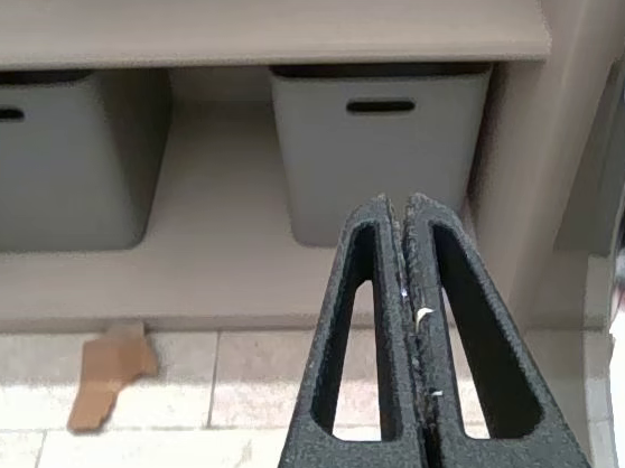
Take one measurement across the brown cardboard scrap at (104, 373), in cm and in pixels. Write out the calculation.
Real span ≈ 12.4 cm
Edge pixels: (73, 405), (145, 334)
Span in the image = sqrt((145 - 73)^2 + (405 - 334)^2) = 101 px
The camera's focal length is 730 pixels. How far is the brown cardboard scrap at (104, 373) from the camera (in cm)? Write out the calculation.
Depth = focal length * real span / span in the image = 730 * 12.4 / 101 = 89.6 cm
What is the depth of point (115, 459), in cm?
87.2
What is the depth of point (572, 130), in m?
0.669
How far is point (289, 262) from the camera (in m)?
1.019
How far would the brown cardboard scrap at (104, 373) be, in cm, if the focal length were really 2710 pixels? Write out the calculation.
Depth = focal length * real span / span in the image = 2710 * 12.4 / 101 = 332.7 cm
